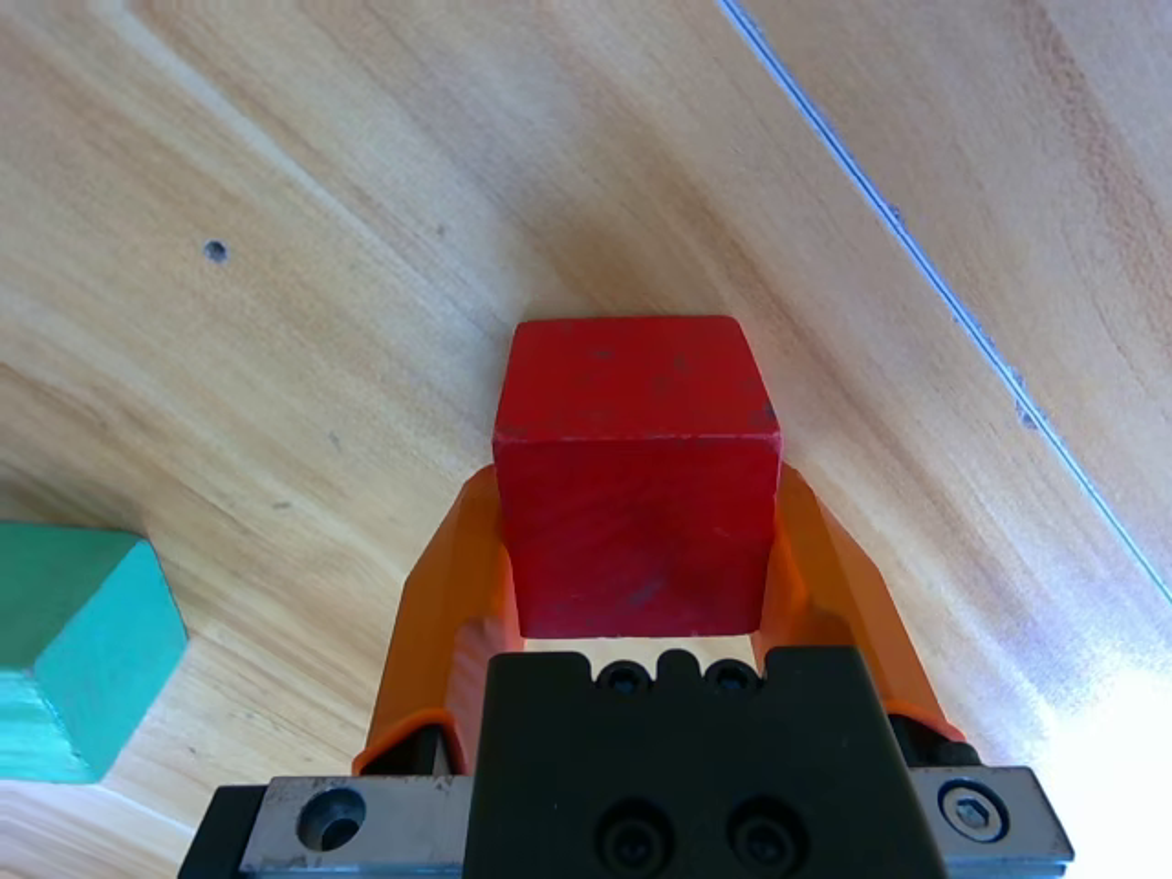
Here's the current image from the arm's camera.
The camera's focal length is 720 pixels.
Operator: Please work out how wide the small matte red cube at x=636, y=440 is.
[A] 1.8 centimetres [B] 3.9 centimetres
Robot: [B]
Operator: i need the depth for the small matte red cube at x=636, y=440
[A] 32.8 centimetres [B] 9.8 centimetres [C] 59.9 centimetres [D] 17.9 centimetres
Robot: [B]
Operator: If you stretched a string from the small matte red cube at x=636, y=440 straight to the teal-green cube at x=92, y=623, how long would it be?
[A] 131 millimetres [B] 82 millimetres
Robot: [A]
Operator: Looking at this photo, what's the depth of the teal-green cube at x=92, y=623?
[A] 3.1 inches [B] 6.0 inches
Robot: [B]
